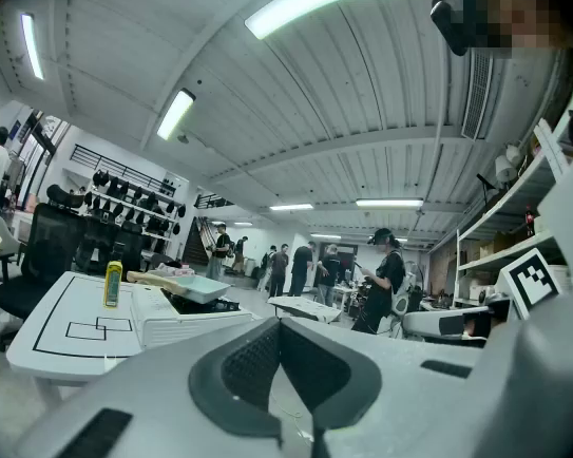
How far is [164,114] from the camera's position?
1.680m

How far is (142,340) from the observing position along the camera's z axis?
0.217 m

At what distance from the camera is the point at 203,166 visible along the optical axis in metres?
3.352

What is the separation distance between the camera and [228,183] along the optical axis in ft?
12.914

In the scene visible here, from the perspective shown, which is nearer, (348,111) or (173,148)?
(348,111)

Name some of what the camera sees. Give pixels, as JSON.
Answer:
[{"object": "frying pan", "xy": [190, 285]}]

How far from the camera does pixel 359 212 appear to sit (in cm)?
410.9

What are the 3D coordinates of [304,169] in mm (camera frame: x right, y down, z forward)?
(343, -1126, 2923)

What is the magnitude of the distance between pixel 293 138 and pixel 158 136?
103.28 inches

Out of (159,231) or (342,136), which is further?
(159,231)

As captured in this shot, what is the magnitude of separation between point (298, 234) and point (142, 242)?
12.205ft

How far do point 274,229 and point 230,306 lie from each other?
4.354m

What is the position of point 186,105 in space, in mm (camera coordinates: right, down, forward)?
(-1099, -1432, 1359)

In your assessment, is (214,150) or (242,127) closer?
(242,127)

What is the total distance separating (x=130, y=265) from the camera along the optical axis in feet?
5.265

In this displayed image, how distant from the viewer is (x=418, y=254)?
4.245 meters

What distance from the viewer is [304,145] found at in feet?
7.597

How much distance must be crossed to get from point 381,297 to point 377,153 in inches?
77.68
